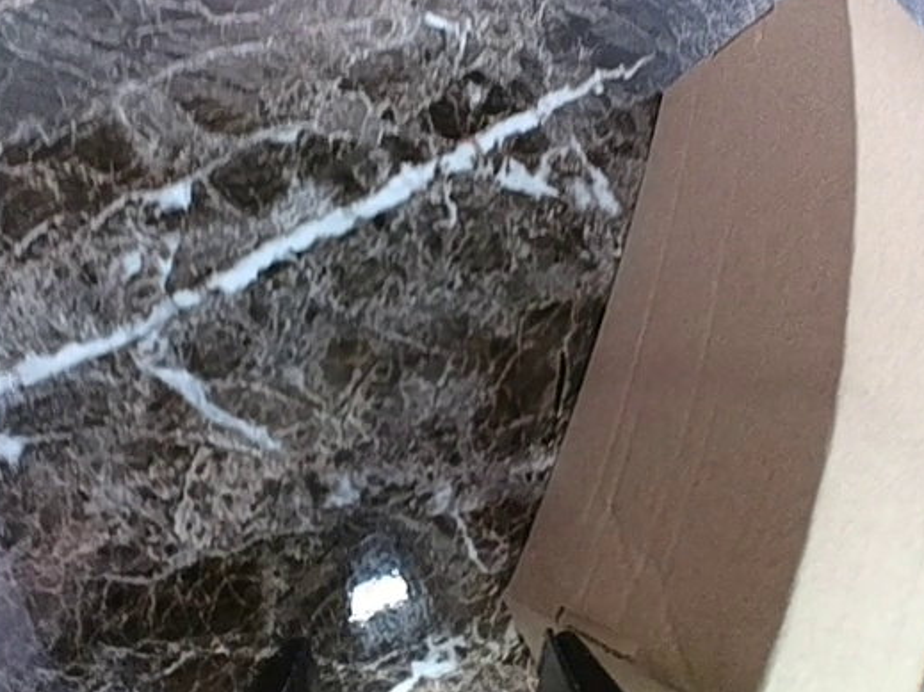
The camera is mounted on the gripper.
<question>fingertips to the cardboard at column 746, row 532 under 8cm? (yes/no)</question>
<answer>Yes</answer>
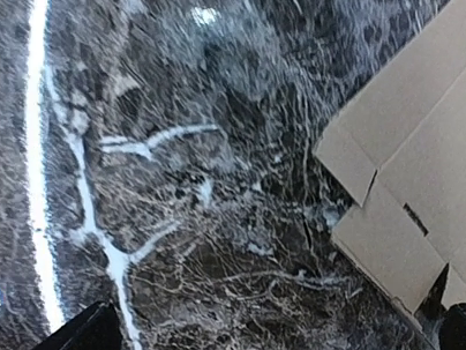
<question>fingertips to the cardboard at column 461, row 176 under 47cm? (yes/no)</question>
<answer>Yes</answer>
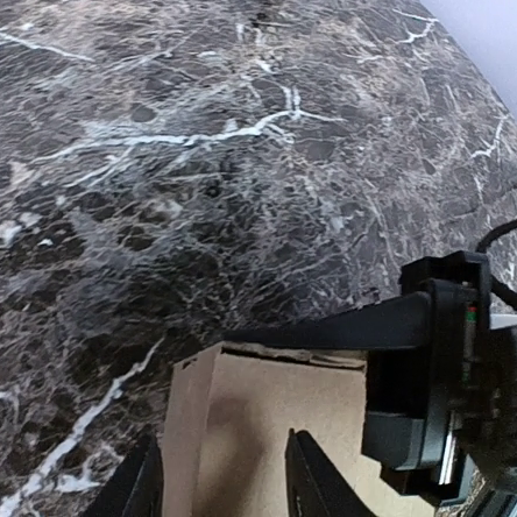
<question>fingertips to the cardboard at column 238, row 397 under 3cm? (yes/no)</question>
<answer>Yes</answer>
